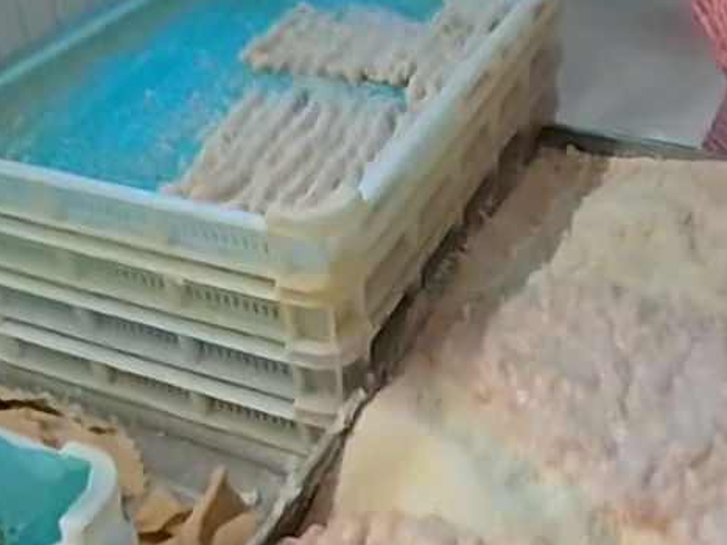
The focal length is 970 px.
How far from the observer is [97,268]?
0.772 meters

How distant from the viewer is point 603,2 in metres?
2.059

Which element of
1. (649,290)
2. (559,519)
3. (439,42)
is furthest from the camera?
(439,42)

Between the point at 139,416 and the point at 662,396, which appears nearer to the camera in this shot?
the point at 662,396

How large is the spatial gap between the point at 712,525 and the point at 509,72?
48.2 centimetres

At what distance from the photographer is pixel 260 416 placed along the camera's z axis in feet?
2.640

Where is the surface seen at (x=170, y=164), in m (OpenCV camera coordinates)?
(-0.154, -0.087, 0.785)

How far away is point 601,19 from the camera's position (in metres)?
2.086

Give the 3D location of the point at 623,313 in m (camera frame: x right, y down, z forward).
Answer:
(0.205, 0.033, 0.756)

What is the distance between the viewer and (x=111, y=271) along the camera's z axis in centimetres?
76.5

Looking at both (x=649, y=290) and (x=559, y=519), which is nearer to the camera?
(x=559, y=519)

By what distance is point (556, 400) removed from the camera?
689 mm

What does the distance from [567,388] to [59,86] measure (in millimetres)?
541

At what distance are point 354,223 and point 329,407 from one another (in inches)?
6.35

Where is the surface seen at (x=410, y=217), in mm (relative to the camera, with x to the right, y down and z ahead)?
(36, -43, 753)

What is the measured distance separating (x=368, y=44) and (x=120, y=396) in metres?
0.396

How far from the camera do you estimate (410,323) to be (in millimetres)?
789

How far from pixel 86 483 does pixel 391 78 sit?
0.485 metres

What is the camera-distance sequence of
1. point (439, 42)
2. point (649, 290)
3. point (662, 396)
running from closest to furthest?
point (662, 396)
point (649, 290)
point (439, 42)

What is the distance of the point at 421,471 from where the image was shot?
67.4 cm

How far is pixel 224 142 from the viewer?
795 millimetres

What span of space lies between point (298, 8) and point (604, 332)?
522 mm
